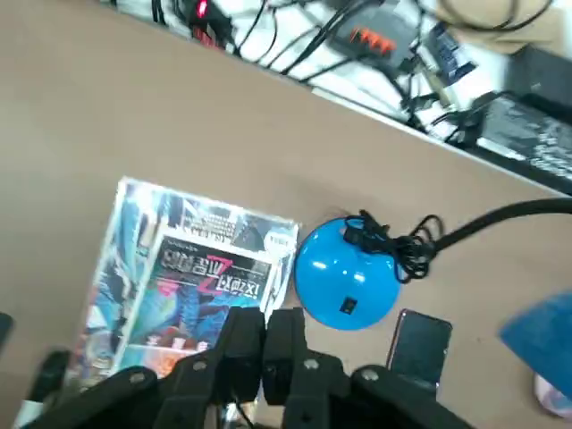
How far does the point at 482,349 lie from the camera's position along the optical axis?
1.533 ft

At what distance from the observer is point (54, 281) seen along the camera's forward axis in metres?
0.377

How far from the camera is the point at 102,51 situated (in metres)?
0.399

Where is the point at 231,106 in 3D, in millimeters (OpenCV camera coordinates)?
(-71, -137, 423)

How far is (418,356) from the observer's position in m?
0.445

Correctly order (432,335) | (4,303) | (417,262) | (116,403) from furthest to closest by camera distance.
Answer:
(432,335), (4,303), (417,262), (116,403)

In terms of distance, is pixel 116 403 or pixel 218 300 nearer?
pixel 116 403

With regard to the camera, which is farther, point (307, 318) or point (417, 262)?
point (307, 318)

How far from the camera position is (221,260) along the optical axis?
387 mm

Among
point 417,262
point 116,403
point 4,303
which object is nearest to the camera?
point 116,403

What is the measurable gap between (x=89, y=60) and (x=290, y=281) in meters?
0.350

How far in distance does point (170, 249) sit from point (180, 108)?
173 mm

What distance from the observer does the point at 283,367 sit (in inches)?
4.33

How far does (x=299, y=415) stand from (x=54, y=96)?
0.447m

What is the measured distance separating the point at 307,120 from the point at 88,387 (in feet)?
1.304

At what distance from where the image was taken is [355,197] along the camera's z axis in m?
0.448

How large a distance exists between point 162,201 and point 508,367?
1.669ft

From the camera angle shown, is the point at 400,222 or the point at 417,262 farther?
the point at 400,222

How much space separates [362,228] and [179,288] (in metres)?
0.212

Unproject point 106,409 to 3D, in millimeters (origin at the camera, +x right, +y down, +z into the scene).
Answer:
(-45, 47, 85)

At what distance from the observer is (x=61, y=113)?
38.7 centimetres

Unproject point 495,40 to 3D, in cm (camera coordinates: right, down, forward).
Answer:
(30.4, -26.1, 50.3)

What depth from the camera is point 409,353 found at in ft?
1.453
